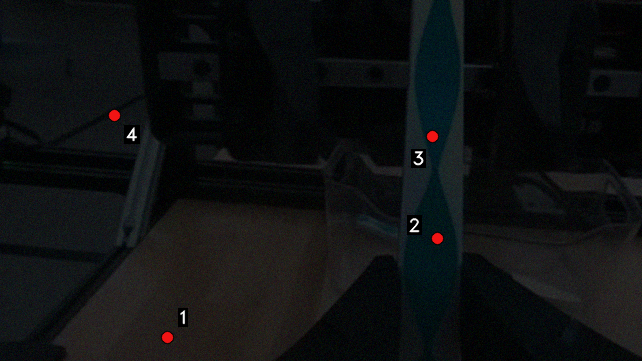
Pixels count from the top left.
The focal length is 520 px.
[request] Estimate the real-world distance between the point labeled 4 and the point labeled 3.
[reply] 368.6 cm
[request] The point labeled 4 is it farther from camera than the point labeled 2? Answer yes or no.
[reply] yes
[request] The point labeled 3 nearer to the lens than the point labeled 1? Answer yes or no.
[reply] yes
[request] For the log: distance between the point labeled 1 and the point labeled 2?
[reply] 33.3 cm
